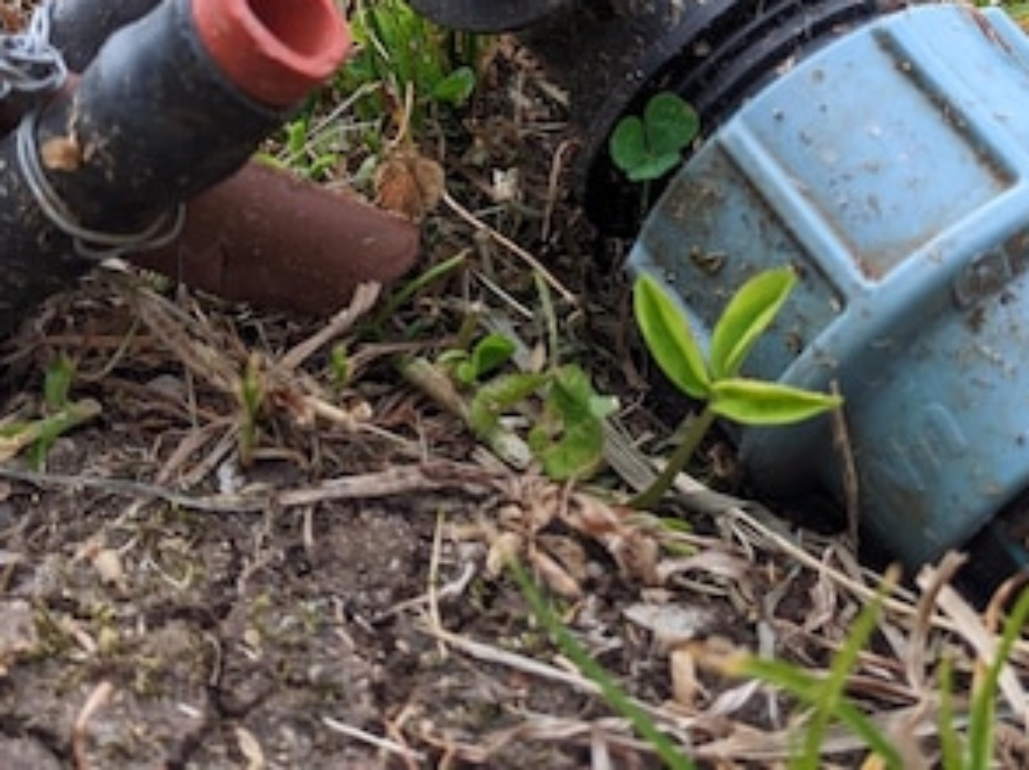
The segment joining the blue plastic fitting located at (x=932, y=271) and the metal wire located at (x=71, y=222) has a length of 8.0 cm.
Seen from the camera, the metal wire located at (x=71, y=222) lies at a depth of 26.2 cm.
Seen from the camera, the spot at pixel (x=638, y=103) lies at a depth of 29.4 cm.
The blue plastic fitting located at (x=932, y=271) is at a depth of 26.4 cm.
